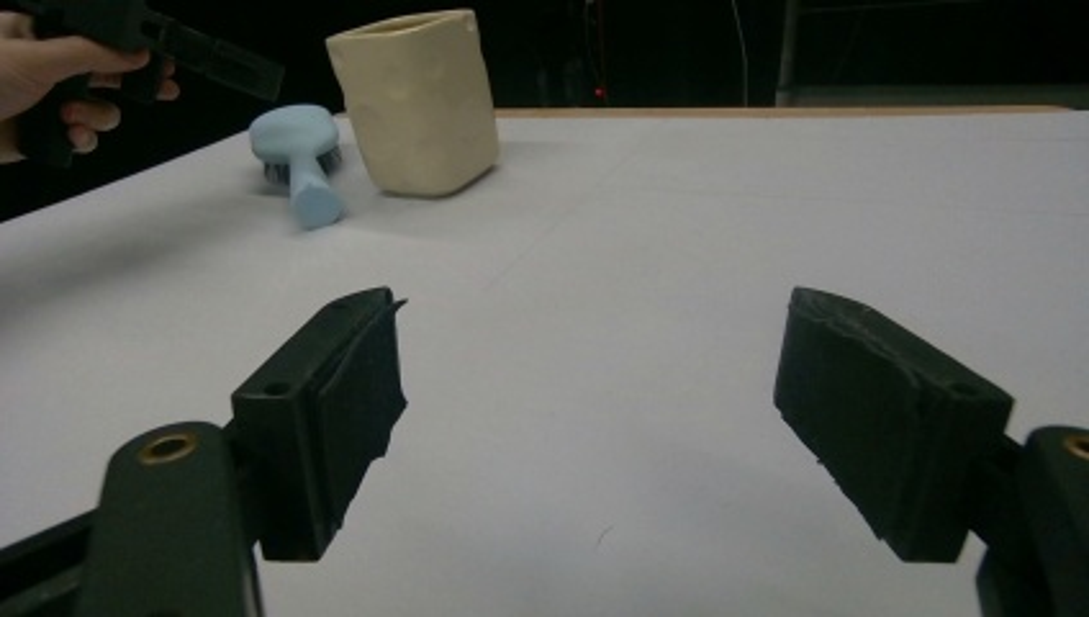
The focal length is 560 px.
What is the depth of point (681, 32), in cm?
160.1
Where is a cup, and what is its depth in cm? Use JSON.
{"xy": [407, 60], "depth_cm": 33.3}
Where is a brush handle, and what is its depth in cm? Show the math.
Location: (314, 199)
Edges: (291, 204), (326, 182)
Apparent span = √((326 − 291)² + (204 − 182)²) = 41 px
Actual span ≈ 2.7 cm
Distance = focal length × actual span ÷ apparent span = 560 × 2.7 ÷ 41 = 36.9 cm
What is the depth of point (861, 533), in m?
0.15
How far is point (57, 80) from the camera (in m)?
0.31
